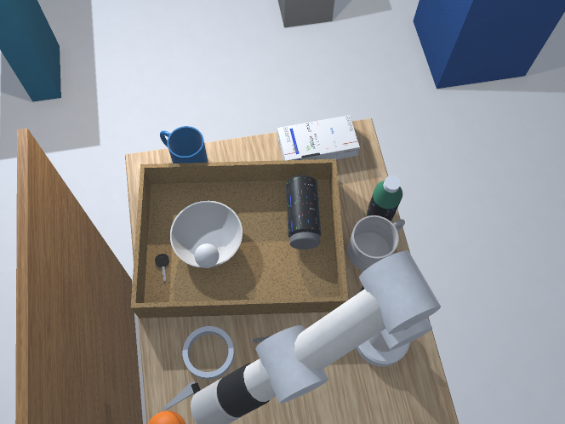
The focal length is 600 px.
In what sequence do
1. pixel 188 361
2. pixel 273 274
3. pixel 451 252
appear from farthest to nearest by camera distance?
pixel 451 252
pixel 273 274
pixel 188 361

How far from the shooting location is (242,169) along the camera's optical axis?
1230 mm

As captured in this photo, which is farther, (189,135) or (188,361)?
(189,135)

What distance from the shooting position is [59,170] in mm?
2222

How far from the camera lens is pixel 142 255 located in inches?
45.86

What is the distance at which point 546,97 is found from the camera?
239.2cm

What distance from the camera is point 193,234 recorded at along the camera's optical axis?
1222 mm

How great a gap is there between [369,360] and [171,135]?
1.946 feet

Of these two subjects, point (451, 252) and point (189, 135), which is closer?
point (189, 135)

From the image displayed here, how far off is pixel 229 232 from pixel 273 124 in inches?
45.96

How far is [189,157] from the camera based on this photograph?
1.197 m

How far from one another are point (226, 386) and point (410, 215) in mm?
1409

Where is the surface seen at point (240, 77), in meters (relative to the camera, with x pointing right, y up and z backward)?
(-0.171, 0.543, -2.411)

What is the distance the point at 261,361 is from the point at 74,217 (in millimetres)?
761

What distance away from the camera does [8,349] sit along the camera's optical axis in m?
1.944

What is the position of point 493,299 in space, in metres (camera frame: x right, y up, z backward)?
(0.718, -0.298, -2.042)

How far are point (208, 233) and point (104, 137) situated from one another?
48.57 inches

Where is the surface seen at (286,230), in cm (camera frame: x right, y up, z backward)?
(0.8, -3.8, -123.4)

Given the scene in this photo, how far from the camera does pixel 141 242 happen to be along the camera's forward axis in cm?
116.1

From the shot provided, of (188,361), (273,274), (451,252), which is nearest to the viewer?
(188,361)

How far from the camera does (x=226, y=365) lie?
1.097 m

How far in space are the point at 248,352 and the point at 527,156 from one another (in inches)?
62.67
